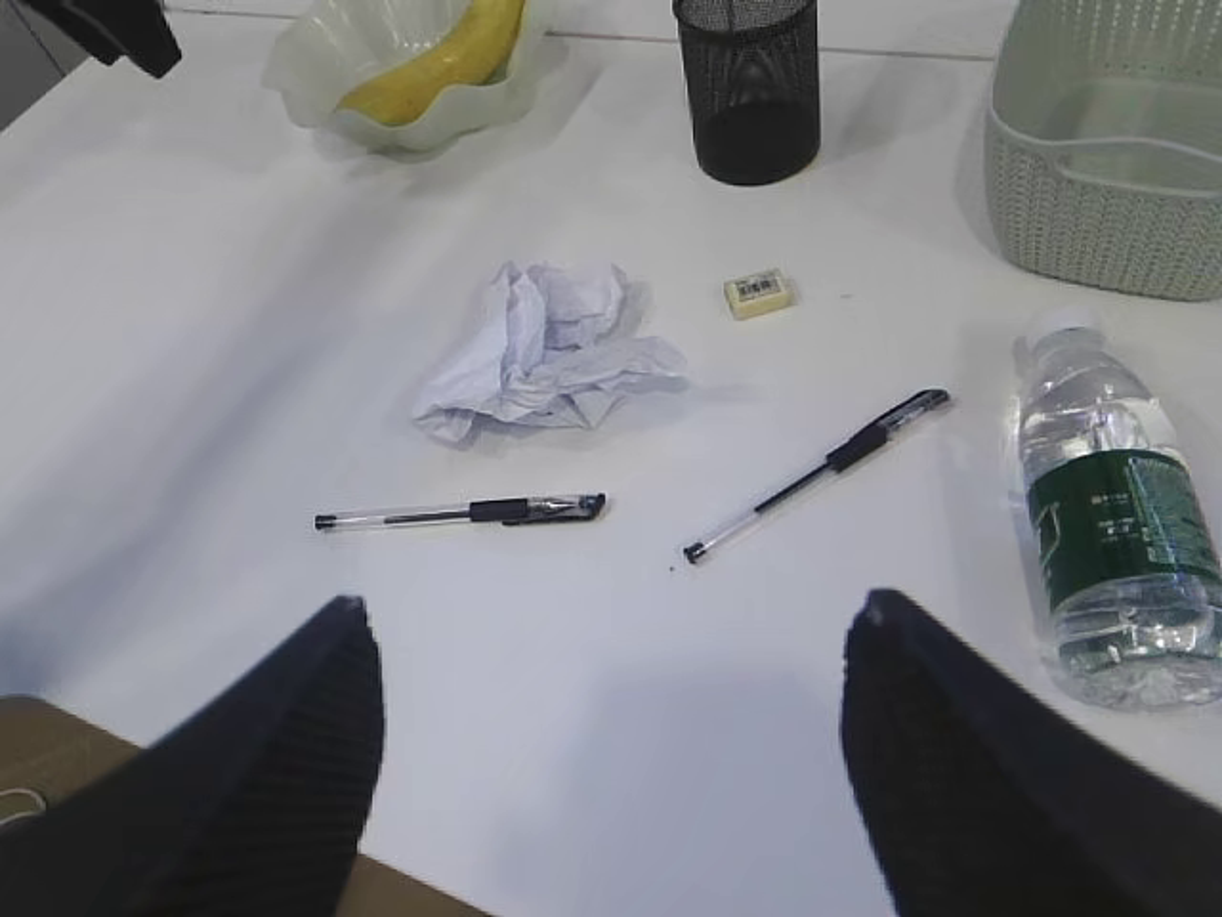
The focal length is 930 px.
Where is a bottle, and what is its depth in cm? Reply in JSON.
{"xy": [1117, 520], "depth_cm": 34.5}
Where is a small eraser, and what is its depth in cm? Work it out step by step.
Pixel: (757, 295)
Edges: (727, 302), (790, 285)
Size in the image = √((790 - 727)² + (302 - 285)²) = 65 px
Actual size ≈ 3.6 cm
Distance = focal length · actual size / size in the image = 930 · 3.6 / 65 = 51.5 cm
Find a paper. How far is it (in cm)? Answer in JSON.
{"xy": [554, 358], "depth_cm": 47.6}
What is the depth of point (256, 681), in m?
0.093
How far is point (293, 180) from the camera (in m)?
0.700
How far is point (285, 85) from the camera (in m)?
0.685
